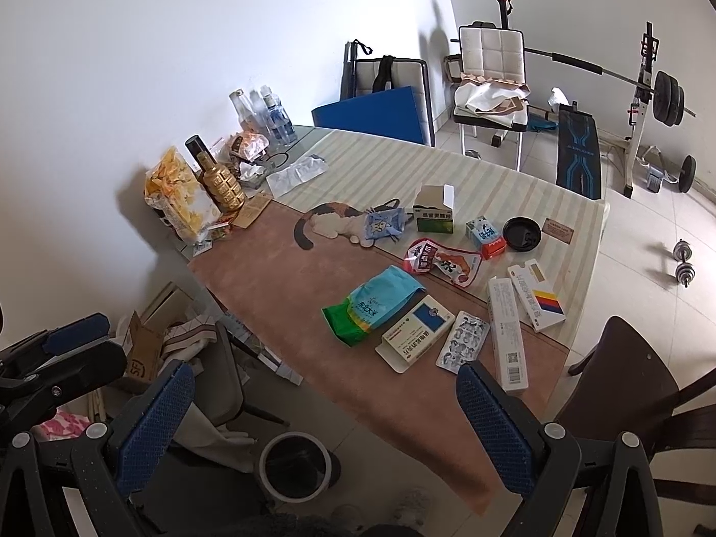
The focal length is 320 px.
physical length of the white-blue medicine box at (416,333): 15 cm
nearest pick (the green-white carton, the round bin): the green-white carton
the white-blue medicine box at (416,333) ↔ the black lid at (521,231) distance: 34 cm
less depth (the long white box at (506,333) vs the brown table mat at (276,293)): the long white box
